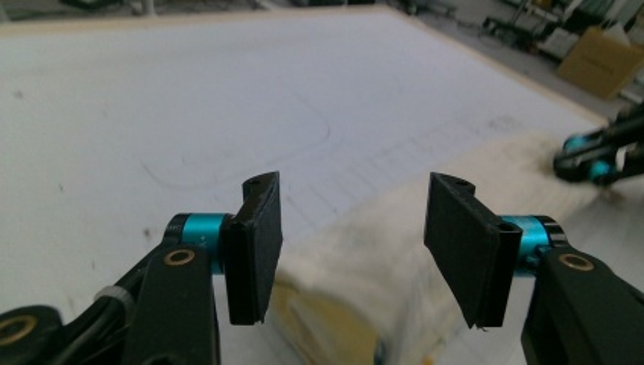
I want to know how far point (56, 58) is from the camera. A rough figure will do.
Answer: About 267 mm
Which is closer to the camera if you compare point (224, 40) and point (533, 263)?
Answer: Point (533, 263)
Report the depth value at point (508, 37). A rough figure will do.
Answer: About 3048 mm
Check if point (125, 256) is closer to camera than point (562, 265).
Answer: No
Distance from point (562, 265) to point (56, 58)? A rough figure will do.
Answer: About 352 mm
